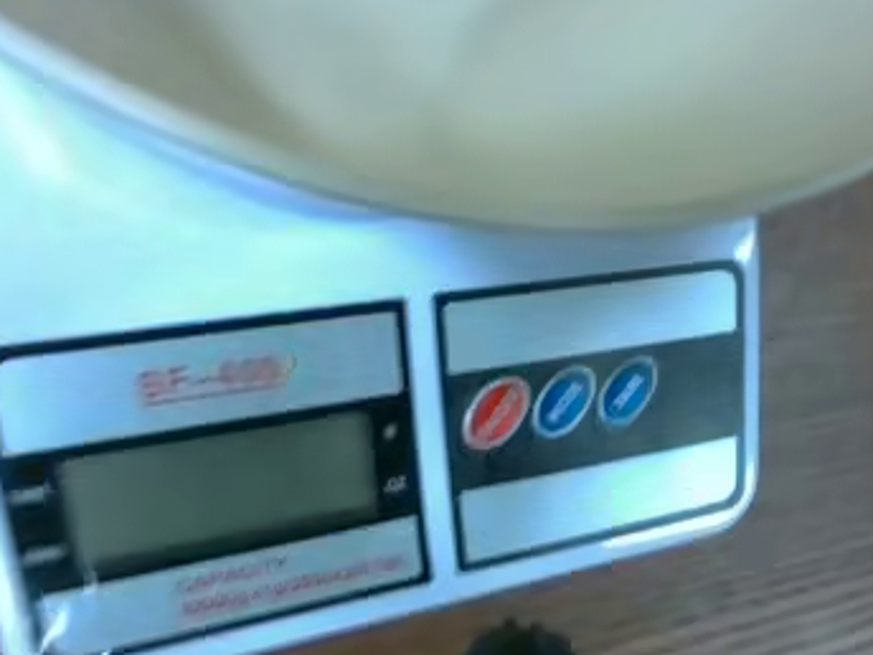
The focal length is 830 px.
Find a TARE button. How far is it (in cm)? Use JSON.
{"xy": [628, 389], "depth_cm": 16.8}
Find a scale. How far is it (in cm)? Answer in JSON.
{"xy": [318, 415], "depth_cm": 14.4}
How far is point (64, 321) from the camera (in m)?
0.13
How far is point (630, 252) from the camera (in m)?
0.16
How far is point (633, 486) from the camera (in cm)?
17.3
